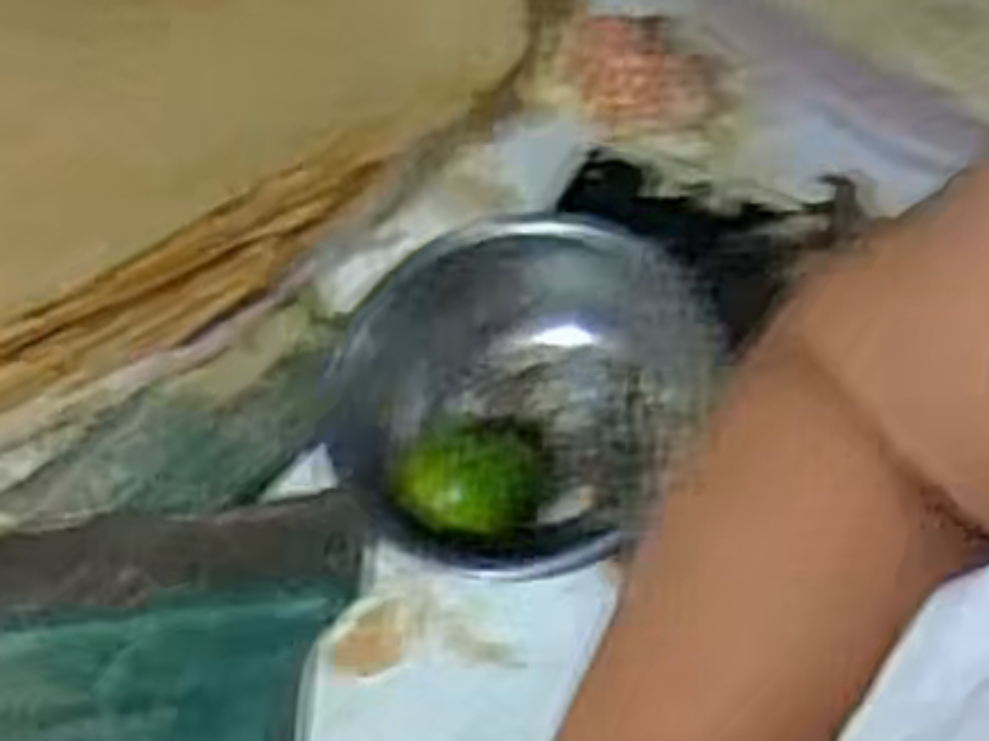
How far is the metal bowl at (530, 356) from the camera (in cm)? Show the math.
Endpoints: (326, 382), (720, 382)
Real span ≈ 16.9 cm
Apparent span = 720 − 326 = 394 px
Focal length ≈ 1660 px
Distance = focal length × real span ÷ apparent span = 1660 × 16.9 ÷ 394 = 71.2 cm
